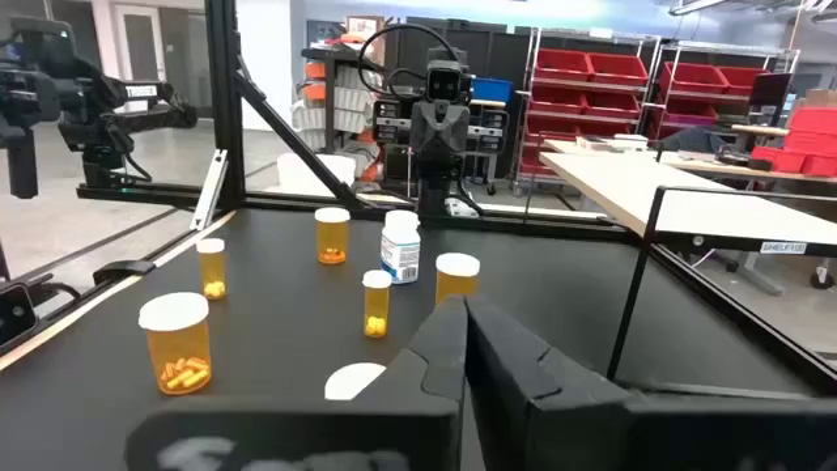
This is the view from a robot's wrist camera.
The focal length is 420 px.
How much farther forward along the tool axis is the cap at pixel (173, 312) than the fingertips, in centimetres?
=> about 18.0 centimetres
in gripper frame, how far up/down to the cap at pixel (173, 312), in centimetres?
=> down by 10.8 centimetres
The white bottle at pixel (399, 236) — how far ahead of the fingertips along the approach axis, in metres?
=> about 0.384 metres
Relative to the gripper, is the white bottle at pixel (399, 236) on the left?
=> yep
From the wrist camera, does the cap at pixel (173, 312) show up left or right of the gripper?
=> left
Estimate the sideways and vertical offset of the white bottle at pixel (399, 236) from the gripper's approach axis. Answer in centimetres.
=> left by 3.7 centimetres, down by 12.3 centimetres
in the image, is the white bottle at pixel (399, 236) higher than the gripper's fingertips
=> yep
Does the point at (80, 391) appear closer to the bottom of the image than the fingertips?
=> yep
